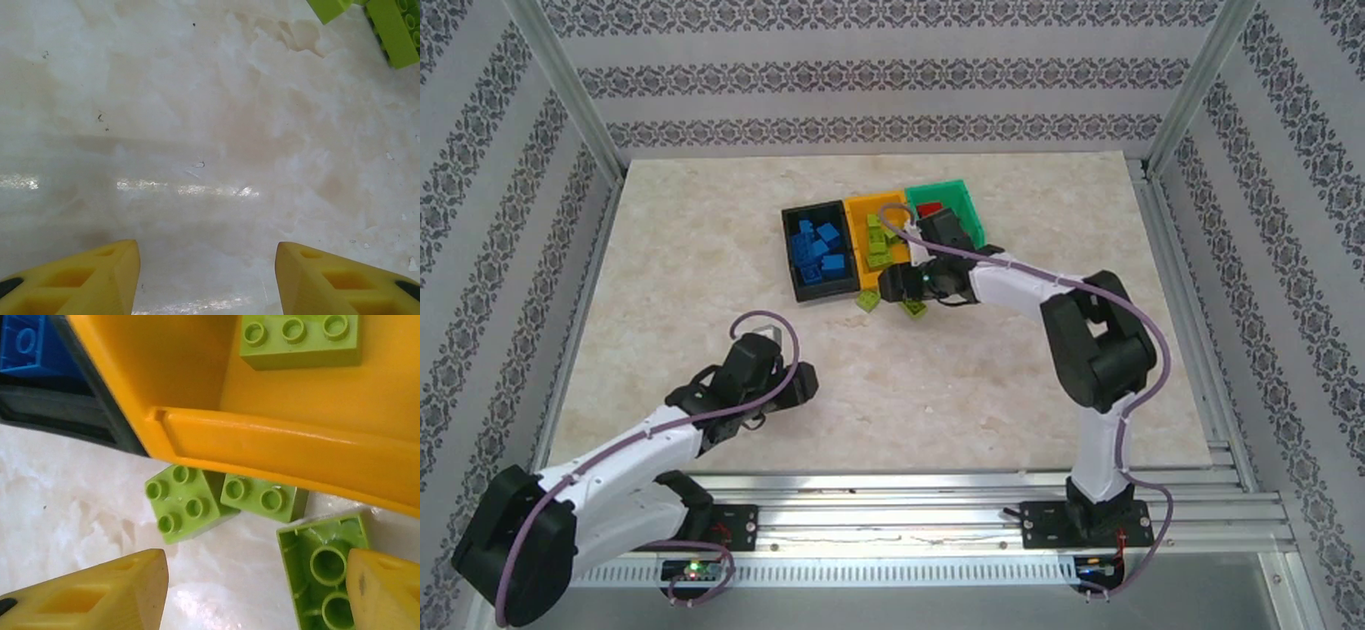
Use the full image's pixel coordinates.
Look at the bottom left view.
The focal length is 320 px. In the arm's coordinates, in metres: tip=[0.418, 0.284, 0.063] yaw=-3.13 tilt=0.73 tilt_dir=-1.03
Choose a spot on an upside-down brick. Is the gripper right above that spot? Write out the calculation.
Upside-down brick: pixel (320, 567)
Spot straight below the gripper: (287, 551)
Gap right in the picture ≈ 0.011 m
Gap up in the picture ≈ -0.006 m
Picture right, in the arm's axes = (cos(yaw), sin(yaw)) = (cos(-3.13), sin(-3.13)) = (-1.000, -0.012)
Picture up, in the arm's axes = (-sin(yaw), cos(yaw)) = (0.012, -1.000)
Move = gap right × picture right + gap up × picture up = 0.011 × (-1.000, -0.012) + (-0.006) × (0.012, -1.000) = (-0.011, 0.006) m
New position = tip + move = (0.418, 0.284) + (-0.011, 0.006) = (0.407, 0.290) m
Distance to move = √((-0.011)² + 0.006²) = 0.013 m
Lined up (within 0.02 m)? 0.013 < 0.02, so yes
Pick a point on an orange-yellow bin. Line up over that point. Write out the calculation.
Orange-yellow bin: pixel (304, 458)
Spot straight below the gripper: (287, 551)
Gap right in the picture ≈ 0.011 m
Gap up in the picture ≈ 0.032 m
Picture right, in the arm's axes = (cos(yaw), sin(yaw)) = (cos(-3.13), sin(-3.13)) = (-1.000, -0.012)
Picture up, in the arm's axes = (-sin(yaw), cos(yaw)) = (0.012, -1.000)
Move = gap right × picture right + gap up × picture up = 0.011 × (-1.000, -0.012) + 0.032 × (0.012, -1.000) = (-0.011, -0.032) m
New position = tip + move = (0.418, 0.284) + (-0.011, -0.032) = (0.407, 0.252) m
Distance to move = √((-0.011)² + (-0.032)²) = 0.034 m
Already lined up (within 0.02 m)? 0.034 ≥ 0.02, so no
